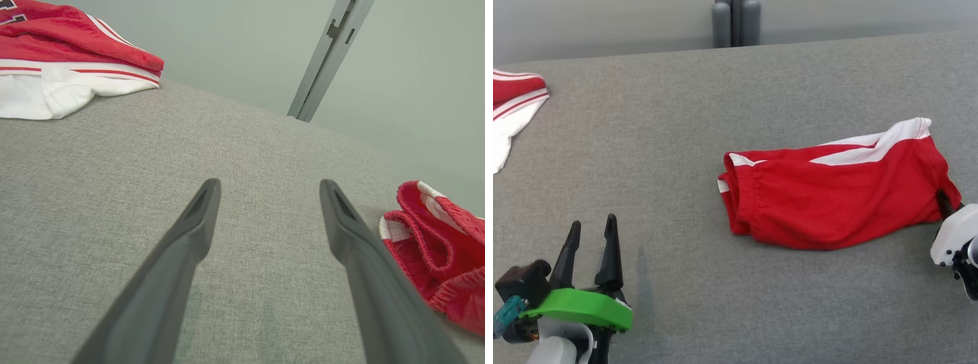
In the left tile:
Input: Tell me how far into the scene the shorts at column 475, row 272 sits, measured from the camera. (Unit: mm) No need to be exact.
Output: approx. 154 mm
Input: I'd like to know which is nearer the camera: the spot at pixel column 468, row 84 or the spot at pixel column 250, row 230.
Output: the spot at pixel column 250, row 230
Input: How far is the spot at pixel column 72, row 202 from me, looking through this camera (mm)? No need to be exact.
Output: approx. 179 mm
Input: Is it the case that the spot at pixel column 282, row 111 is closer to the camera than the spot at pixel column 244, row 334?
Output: no
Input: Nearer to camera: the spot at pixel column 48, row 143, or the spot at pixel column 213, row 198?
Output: the spot at pixel column 213, row 198
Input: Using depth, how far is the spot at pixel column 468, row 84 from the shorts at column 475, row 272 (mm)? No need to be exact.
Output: approx. 734 mm
